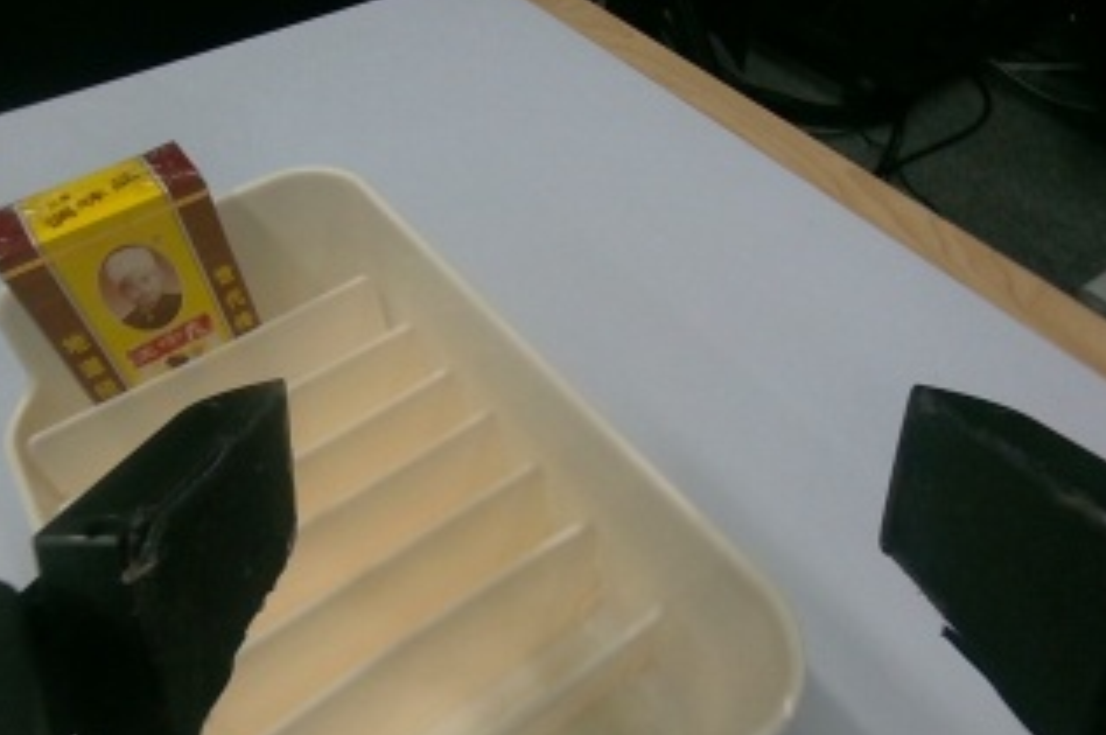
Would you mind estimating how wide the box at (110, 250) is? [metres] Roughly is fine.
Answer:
about 0.06 meters
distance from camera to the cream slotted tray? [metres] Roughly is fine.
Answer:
about 0.24 meters
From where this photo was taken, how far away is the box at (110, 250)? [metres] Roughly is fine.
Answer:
about 0.21 meters
